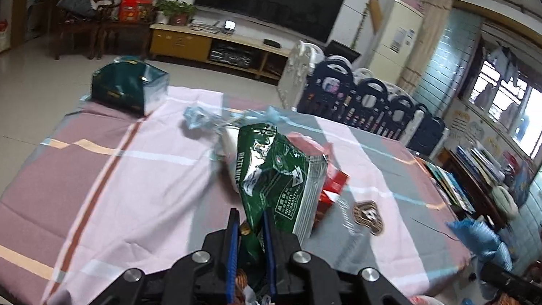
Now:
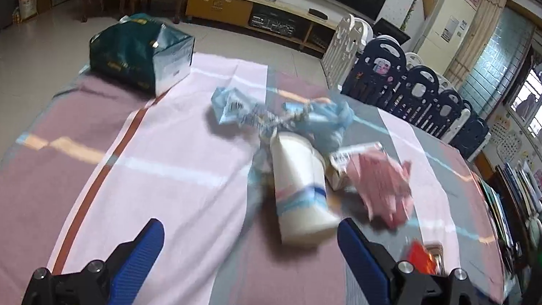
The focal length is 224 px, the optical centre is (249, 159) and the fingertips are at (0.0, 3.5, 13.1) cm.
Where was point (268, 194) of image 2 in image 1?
[223, 165]
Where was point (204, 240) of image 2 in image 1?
[183, 190]
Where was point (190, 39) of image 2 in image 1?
[166, 75]
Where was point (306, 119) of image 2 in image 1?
[245, 120]
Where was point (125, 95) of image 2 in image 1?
[122, 114]
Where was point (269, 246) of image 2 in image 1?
[226, 193]
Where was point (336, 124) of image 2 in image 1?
[265, 120]
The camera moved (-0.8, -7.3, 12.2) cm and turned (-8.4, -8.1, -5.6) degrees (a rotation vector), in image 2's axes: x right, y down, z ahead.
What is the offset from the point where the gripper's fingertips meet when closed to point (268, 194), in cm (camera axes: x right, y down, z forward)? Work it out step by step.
Same point in image 1: (223, 165)
Lens distortion: small
Without the rotation = (223, 165) rotated by (8.4, 8.1, 5.6) degrees = (256, 131)
Parallax in y = 131 - 194 = -63 px
Pixels from centre = 131 - 159 = -28 px
Depth = (focal length × move down - pixels from centre × move ahead) / parallax = (224 × (-7.3) - (-28) × 12.2) / (-63) = (-1635.2 - (-341.6)) / (-63) = -1293.6 / (-63) = 20.5 cm
Right of the camera = (x - centre x) × depth / focal length = (268 - 249) × 20.5 / 224 = 1.7 cm
Down from the camera = (y - centre y) × depth / focal length = (194 - 159) × 20.5 / 224 = 3.2 cm
From the fingertips = (right, down, depth) - fingertips = (1.7, 3.2, 20.5) - (0.0, 3.5, 13.1) = (1.7, -0.3, 7.4) cm
Would the fingertips close on that exact spot? no
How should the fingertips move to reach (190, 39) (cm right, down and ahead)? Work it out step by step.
Same point in image 1: (166, 75)
Lens distortion: too large to triangulate
Depth ≈ 28.0 cm
Right of the camera ≈ -8.5 cm
Down from the camera ≈ -17.1 cm
From the fingertips = (right, down, depth) - fingertips = (-8.5, -17.1, 28.0) - (0.0, 3.5, 13.1) = (-8.5, -20.6, 14.9) cm
Would the fingertips close on that exact spot? no
